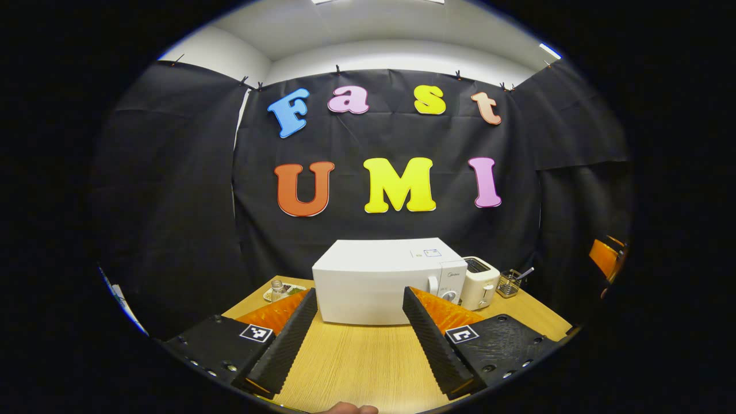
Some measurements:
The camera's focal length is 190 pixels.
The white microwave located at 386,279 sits forty centimetres from the camera.
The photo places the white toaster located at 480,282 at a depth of forty-two centimetres.
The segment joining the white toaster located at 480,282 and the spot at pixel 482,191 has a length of fifty-four centimetres.
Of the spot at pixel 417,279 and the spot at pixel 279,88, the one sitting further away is the spot at pixel 279,88.
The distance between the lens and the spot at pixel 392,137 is eighty-four centimetres.
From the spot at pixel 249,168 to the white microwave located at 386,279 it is eighty-eight centimetres.
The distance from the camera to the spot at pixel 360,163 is eighty-four centimetres.
